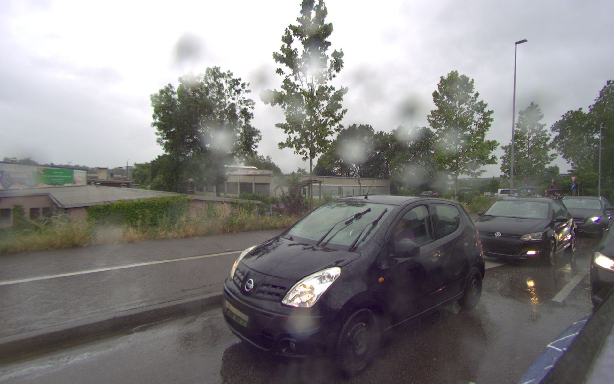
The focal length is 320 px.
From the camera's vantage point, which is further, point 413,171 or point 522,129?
point 413,171

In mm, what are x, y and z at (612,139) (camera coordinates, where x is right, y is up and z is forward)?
(48228, 7291, 49519)

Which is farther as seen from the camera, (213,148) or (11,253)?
(213,148)

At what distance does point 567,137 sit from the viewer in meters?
51.0

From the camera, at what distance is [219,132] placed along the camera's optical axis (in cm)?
3686

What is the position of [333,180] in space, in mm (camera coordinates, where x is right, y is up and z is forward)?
(5252, 1239, 55273)

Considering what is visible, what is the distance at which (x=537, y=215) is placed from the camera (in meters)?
7.22

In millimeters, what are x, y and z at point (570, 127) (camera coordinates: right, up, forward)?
(40202, 8845, 47643)

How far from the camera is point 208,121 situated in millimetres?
38193

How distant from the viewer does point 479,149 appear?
60.8 ft

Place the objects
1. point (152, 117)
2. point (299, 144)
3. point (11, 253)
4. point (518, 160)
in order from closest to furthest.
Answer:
point (11, 253) < point (299, 144) < point (518, 160) < point (152, 117)

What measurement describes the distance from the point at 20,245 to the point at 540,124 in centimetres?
3408

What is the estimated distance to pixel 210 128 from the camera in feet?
124

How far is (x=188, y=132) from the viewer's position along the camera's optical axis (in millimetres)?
32368

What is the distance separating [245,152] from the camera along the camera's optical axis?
4177cm

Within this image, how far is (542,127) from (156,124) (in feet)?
119

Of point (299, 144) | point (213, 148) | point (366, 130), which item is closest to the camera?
point (299, 144)

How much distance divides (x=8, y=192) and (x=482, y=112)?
45.7 metres

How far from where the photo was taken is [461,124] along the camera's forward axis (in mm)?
19743

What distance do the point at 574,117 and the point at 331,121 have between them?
52.8 meters

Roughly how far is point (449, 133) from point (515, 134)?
11.6 m

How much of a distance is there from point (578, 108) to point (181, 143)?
55730 millimetres

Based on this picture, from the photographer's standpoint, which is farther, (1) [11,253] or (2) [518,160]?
(2) [518,160]
